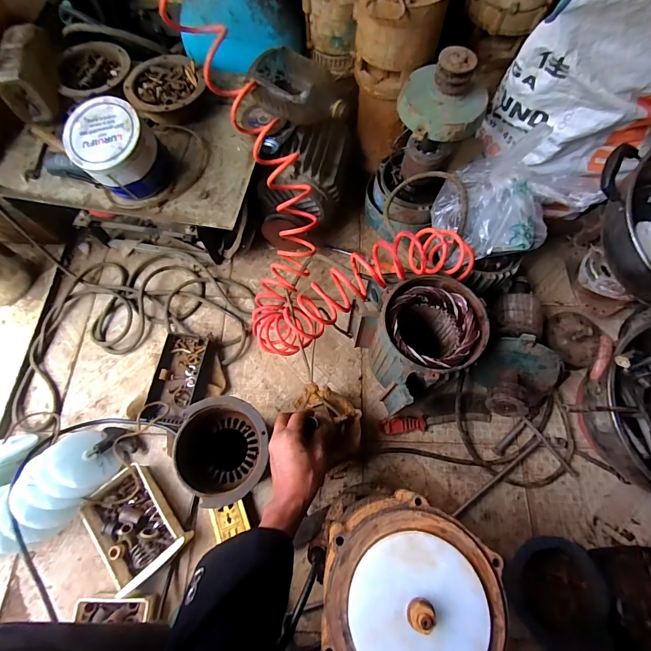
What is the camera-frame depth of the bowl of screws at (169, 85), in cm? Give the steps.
Opposite edges: (122, 88), (206, 88)
True size across the view ≈ 16.2 cm
Apparent size = 206 - 122 = 84 px
Focal length ≈ 350 px
Depth = focal length · true size / apparent size = 350 · 16.2 / 84 = 67.5 cm
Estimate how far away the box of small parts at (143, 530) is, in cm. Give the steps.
Opposite edges: (102, 486), (160, 569)
True size across the view ≈ 17.6 cm
Apparent size = √((160 - 102)² + (569 - 486)²) = 101 px
Depth = focal length · true size / apparent size = 350 · 17.6 / 101 = 61.0 cm
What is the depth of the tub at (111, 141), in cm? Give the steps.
Opposite edges: (78, 105), (153, 198)
True size across the view ≈ 19.9 cm
Apparent size = √((153 - 78)² + (198 - 105)²) = 119 px
Depth = focal length · true size / apparent size = 350 · 19.9 / 119 = 58.5 cm
